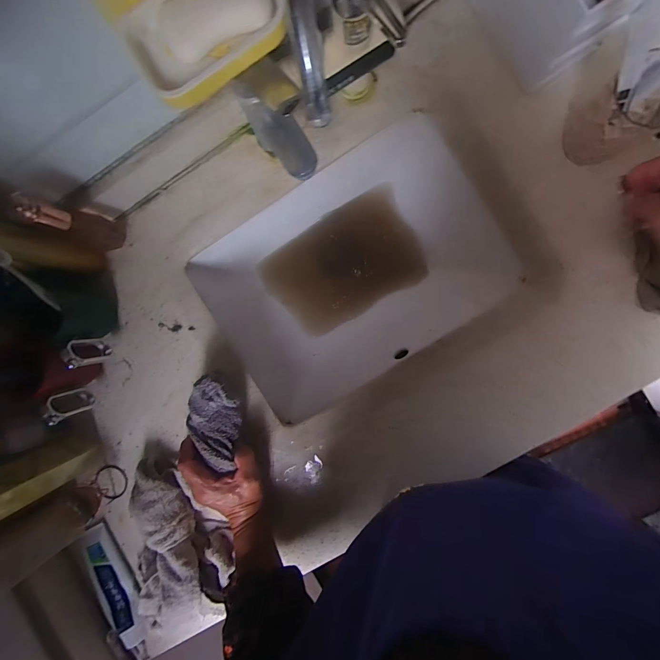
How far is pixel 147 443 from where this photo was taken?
1.608 feet

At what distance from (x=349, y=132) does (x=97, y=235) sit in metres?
0.361

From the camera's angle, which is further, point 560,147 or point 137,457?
point 137,457

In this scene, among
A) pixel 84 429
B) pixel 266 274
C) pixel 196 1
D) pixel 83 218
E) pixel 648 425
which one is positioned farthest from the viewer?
pixel 648 425

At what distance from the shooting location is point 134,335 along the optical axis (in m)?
0.488

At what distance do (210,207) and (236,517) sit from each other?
41.8 centimetres

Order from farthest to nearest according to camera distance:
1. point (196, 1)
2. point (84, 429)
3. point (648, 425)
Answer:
1. point (648, 425)
2. point (84, 429)
3. point (196, 1)

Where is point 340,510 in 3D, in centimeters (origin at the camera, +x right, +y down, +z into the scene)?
(1.5, 25.2, 48.0)

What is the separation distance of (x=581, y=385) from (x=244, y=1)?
55.0 centimetres

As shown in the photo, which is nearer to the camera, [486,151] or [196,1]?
[196,1]

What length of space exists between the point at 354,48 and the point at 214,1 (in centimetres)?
16.4

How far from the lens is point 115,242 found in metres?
0.468

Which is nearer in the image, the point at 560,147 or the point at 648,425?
the point at 560,147

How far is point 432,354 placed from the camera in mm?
473

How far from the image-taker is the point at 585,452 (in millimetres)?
1154

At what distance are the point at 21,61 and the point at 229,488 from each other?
824mm

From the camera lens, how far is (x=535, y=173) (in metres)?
0.446

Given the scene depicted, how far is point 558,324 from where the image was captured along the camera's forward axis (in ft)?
1.485

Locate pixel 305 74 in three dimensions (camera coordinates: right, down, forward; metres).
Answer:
(-0.017, -0.176, 0.237)

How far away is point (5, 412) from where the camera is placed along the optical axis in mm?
460

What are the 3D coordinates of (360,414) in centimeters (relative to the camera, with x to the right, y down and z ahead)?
(4.2, 11.6, 47.5)

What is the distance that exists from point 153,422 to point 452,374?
0.425m

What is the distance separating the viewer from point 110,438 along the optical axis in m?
0.494
